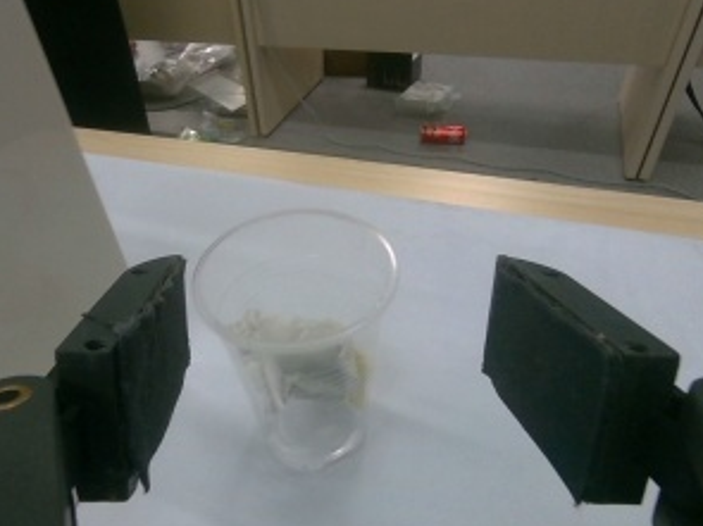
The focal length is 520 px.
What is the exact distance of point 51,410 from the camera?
59 millimetres

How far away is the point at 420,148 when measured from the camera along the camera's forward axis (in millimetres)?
1676

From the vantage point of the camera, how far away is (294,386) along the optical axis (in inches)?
6.98

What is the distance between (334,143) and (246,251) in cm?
156.0

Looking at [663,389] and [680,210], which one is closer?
[663,389]

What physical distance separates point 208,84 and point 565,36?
1246mm

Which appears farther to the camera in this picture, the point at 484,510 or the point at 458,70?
the point at 458,70

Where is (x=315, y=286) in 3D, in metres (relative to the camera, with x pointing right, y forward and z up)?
(-0.015, 0.211, -0.010)

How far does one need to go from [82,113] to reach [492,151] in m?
1.226

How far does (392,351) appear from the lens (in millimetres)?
270

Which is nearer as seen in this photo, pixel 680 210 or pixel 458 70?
pixel 680 210

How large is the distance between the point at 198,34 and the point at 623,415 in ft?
5.855

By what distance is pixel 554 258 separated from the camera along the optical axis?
322mm

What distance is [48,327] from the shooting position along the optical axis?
17.5 cm

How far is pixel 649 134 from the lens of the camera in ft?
4.750

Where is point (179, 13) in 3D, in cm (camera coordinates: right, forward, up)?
(-54.1, 156.6, 79.2)

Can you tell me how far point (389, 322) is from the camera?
0.285 m

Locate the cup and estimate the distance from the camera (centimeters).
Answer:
(296, 327), 20.7 centimeters
